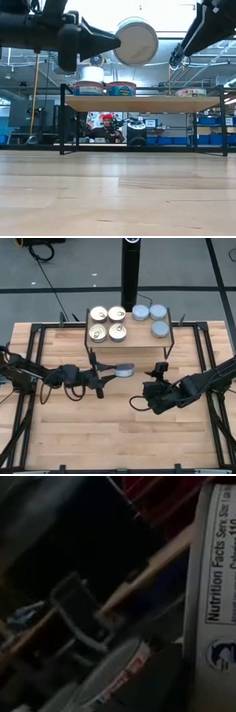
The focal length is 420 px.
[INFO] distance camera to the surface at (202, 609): 0.10 m
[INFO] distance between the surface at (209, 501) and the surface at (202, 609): 0.03 m
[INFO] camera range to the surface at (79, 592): 3.79 m
